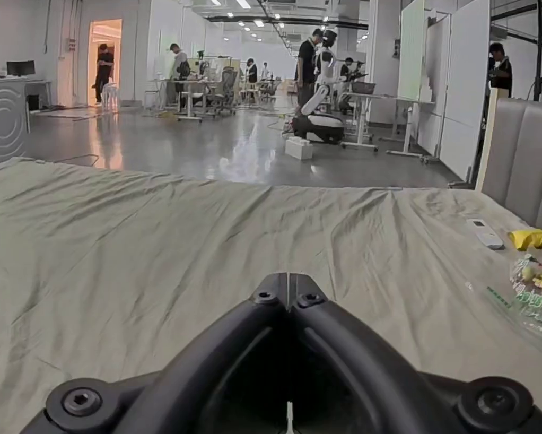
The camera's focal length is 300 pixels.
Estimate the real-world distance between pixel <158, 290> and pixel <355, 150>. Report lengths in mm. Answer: 3576 mm.
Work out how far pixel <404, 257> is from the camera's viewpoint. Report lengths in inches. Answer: 23.4 in.
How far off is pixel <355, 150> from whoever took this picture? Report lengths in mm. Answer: 3683 mm.
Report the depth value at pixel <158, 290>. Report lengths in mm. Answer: 479 mm.
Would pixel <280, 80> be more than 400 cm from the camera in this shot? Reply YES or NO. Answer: YES.
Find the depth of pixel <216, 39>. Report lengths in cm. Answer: 643.5 cm.
